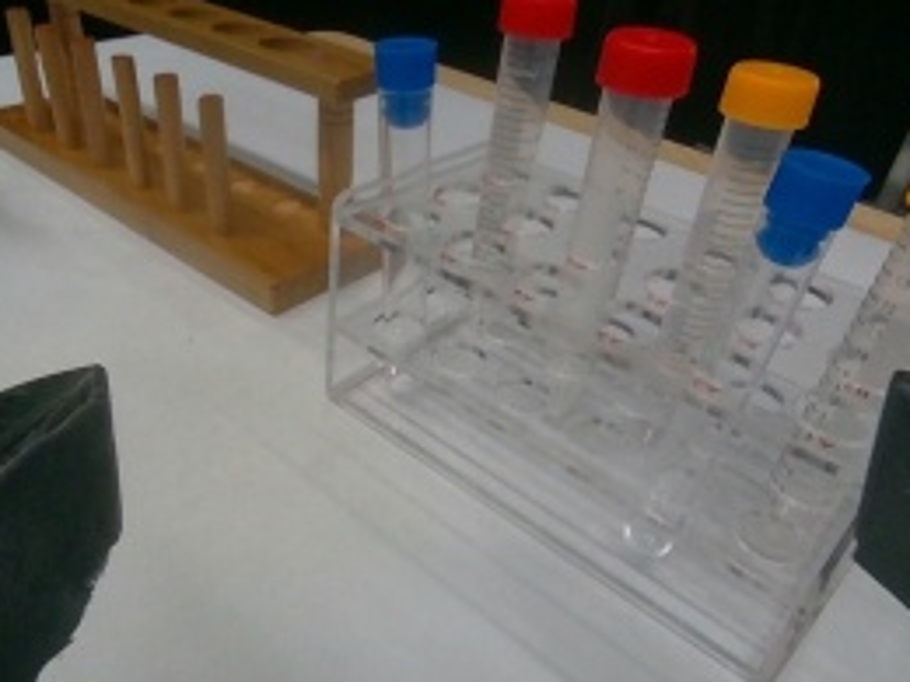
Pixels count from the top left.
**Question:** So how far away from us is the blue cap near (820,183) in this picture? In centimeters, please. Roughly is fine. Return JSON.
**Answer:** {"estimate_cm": 14}

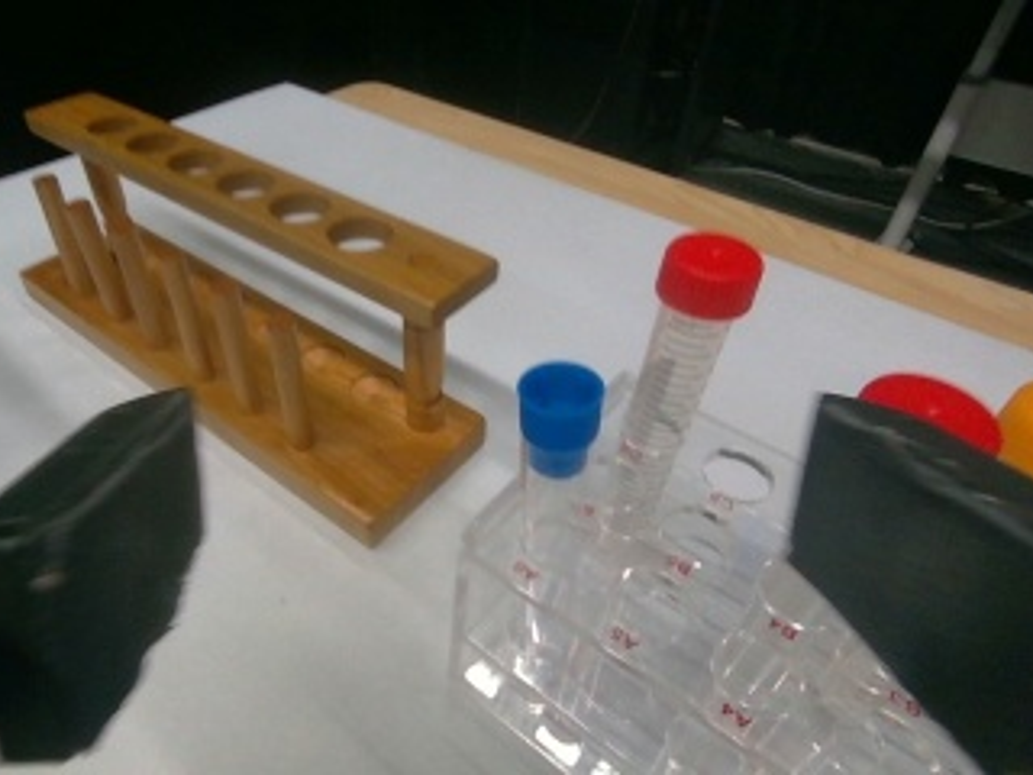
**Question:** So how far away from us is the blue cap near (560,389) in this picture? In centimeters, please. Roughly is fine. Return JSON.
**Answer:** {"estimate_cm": 14}

